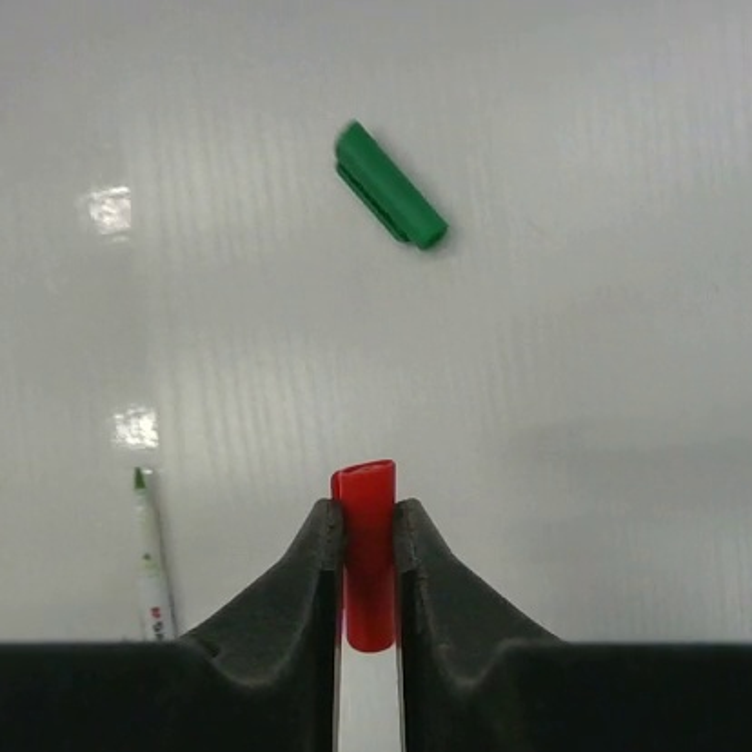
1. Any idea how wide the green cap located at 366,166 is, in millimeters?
The breadth of the green cap located at 366,166 is about 14 mm.
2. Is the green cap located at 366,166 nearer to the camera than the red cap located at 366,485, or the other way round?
Of the red cap located at 366,485 and the green cap located at 366,166, the one in front from the camera's view is the red cap.
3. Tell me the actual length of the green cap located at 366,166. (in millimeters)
The longest side of the green cap located at 366,166 is approximately 42 mm.
